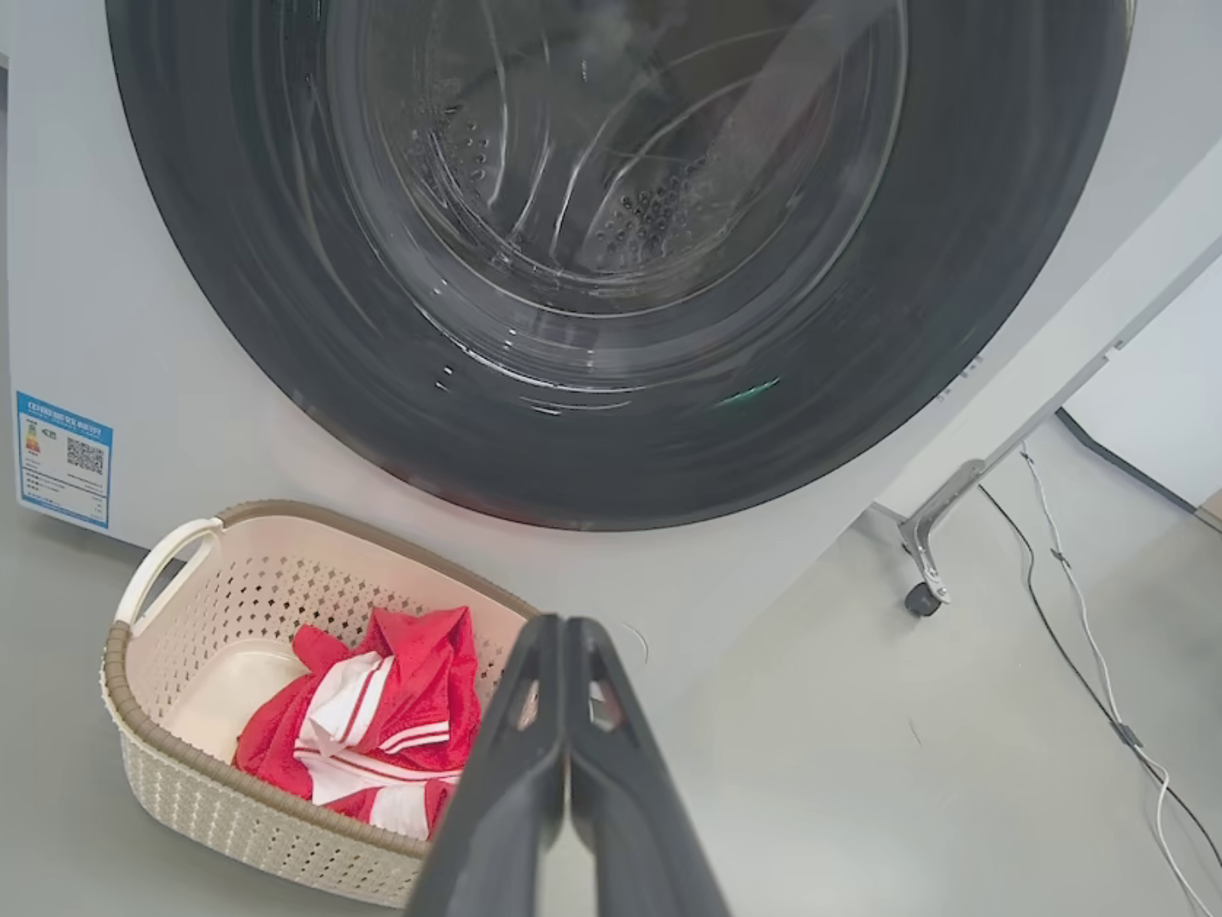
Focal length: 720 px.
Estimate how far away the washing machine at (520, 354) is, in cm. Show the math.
Physical size ≈ 56.4 cm
Opposite edges: (10, 354), (980, 354)
Size in the image = 980 - 10 = 970 px
Depth = focal length · physical size / size in the image = 720 · 56.4 / 970 = 41.9 cm
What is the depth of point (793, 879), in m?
0.639
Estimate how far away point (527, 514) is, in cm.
45.7
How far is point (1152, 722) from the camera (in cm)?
127.5
